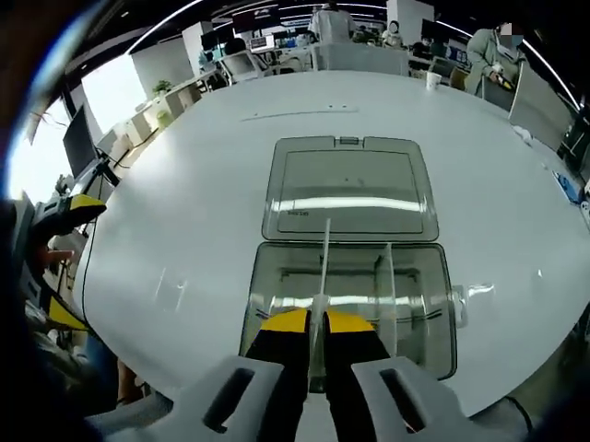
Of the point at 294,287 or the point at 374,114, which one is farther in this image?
the point at 374,114

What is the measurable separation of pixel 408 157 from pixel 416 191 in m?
0.041

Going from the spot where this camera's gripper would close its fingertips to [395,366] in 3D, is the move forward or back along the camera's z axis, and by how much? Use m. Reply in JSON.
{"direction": "back", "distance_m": 0.076}

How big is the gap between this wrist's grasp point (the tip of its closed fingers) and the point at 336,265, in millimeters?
64

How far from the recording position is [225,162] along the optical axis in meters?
0.330

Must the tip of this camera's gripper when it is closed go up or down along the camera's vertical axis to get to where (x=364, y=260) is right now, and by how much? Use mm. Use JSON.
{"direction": "up", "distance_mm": 21}

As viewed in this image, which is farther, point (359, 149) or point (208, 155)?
point (208, 155)

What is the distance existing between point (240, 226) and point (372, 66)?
1046 mm

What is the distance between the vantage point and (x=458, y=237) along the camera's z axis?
0.191 metres

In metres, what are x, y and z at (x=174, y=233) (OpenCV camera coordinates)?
(-0.203, 0.015, 0.244)

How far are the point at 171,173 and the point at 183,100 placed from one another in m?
4.046

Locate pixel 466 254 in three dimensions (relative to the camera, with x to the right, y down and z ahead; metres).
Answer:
(0.192, 0.038, 0.176)

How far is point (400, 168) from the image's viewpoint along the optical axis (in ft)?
0.597

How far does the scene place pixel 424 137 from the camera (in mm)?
323

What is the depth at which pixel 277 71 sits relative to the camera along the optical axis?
5.929 ft

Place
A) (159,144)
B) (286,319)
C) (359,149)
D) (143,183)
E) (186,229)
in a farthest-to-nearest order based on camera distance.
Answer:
(159,144)
(143,183)
(186,229)
(359,149)
(286,319)

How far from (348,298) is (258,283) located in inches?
3.31

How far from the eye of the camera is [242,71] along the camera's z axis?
156.3cm

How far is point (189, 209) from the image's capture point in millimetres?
269

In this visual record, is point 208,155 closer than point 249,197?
No

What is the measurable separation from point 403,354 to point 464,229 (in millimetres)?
175

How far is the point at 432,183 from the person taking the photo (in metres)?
0.246

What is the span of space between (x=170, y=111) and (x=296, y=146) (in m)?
4.056

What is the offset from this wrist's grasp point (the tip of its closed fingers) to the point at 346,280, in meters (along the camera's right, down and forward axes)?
(0.025, 0.000, 0.054)

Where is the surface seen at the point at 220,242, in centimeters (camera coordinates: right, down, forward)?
(-11.0, 2.4, 22.6)

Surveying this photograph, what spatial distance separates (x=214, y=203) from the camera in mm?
269

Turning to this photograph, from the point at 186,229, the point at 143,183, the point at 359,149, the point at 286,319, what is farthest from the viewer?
the point at 143,183
